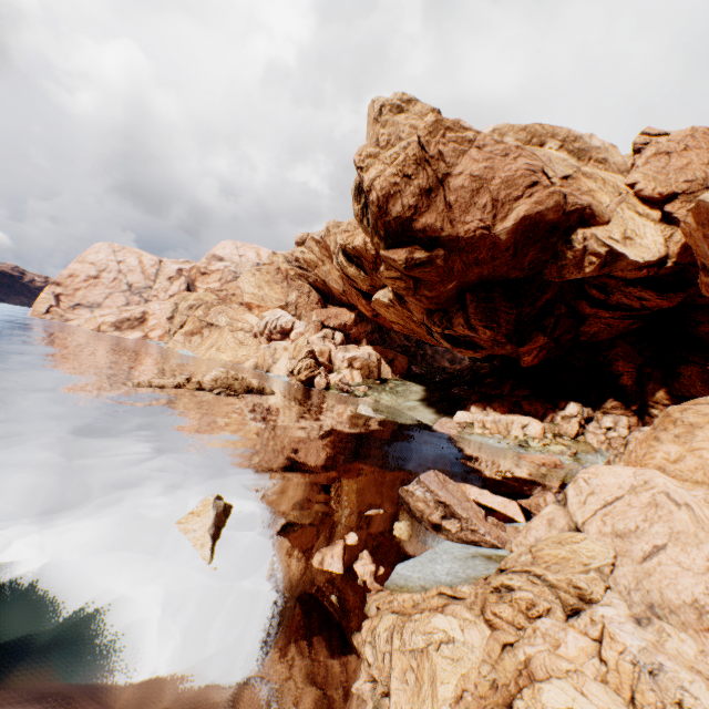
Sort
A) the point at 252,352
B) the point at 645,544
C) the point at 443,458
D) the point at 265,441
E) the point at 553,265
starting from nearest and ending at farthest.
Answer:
the point at 645,544 → the point at 265,441 → the point at 443,458 → the point at 553,265 → the point at 252,352

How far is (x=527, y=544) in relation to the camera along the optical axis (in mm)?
9500

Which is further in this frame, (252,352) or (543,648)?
(252,352)

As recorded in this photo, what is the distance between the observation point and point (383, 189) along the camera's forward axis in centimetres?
3638

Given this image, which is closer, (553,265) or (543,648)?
(543,648)

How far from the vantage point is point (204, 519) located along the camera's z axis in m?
13.0

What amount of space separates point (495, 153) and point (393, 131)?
12.3 meters

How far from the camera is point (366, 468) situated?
23984mm

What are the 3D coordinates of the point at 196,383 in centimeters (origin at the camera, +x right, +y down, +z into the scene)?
(-1735, 323, 3897)

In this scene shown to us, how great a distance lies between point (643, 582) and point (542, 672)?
2.82 meters

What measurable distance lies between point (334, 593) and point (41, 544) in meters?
9.01

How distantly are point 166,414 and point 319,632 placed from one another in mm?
22632

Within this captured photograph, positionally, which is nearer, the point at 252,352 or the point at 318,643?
the point at 318,643

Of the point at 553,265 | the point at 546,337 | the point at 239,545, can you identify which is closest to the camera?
the point at 239,545

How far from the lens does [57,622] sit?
8312 mm

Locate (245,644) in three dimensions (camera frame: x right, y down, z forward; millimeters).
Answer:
(-2672, 7093, 8680)

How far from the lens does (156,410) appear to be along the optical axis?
1105 inches

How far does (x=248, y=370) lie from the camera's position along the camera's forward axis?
6900 centimetres

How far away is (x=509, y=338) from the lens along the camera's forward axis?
43656mm

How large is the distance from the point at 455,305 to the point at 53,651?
1720 inches

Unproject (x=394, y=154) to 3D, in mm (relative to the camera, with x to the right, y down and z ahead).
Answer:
(4277, -21152, 37500)

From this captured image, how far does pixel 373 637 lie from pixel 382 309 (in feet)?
189

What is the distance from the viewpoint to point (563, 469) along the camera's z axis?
117ft
